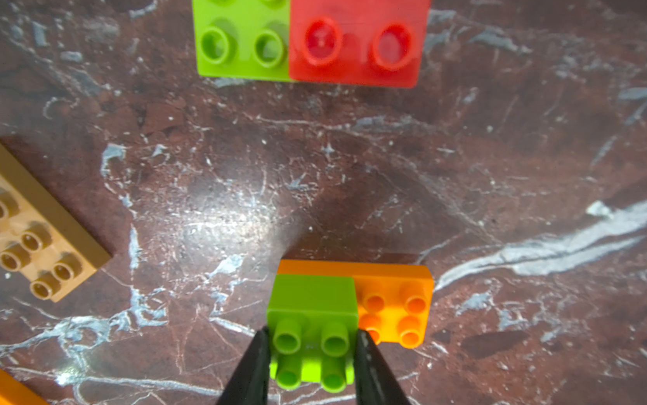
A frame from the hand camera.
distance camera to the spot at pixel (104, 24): 0.08 m
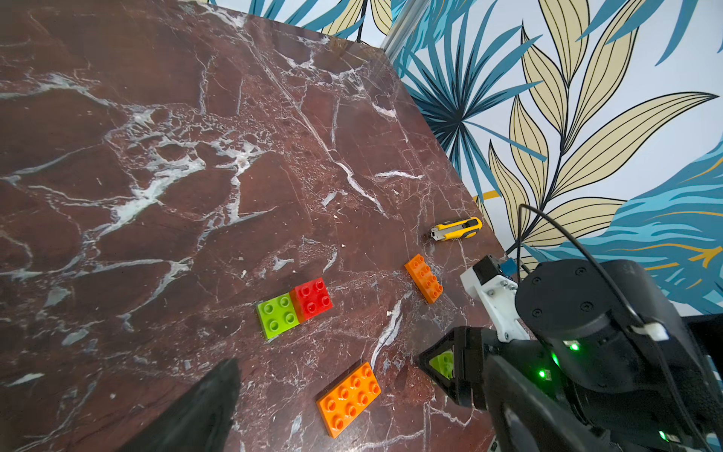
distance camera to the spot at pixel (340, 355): 0.27 m
